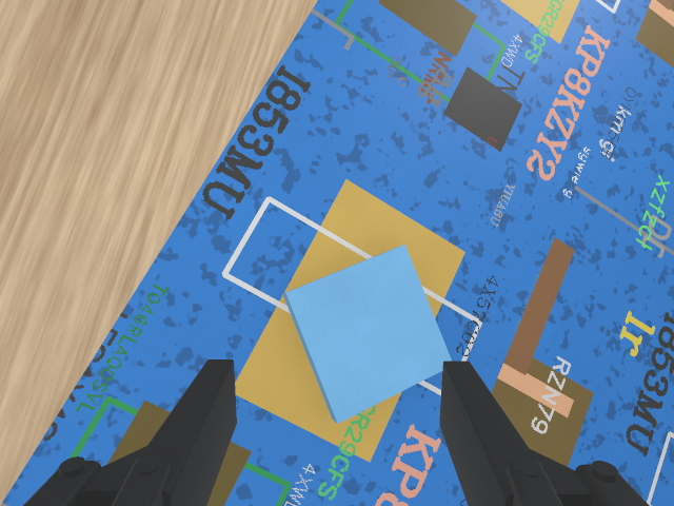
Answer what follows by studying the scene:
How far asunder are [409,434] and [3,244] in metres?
0.19

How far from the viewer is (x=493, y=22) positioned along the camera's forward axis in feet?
0.84

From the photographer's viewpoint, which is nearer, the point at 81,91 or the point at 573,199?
the point at 81,91

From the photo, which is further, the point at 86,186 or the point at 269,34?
the point at 269,34

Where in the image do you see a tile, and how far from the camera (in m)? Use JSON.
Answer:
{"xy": [368, 332], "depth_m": 0.208}

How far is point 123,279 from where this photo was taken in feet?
0.64

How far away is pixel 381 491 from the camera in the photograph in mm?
210

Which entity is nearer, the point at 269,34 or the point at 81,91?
the point at 81,91

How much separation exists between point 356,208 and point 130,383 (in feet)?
0.40

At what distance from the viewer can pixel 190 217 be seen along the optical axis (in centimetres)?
20.4

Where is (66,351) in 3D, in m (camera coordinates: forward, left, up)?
(0.186, 0.106, -0.039)

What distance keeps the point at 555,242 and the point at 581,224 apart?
0.068 ft

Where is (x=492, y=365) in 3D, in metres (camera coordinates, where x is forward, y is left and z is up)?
(0.232, -0.076, -0.055)

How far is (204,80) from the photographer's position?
213 mm

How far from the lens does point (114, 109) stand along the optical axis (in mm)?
201

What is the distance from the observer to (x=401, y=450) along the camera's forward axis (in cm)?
21.5

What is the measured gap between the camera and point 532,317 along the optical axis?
0.790 ft

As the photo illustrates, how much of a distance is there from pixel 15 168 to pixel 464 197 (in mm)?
200
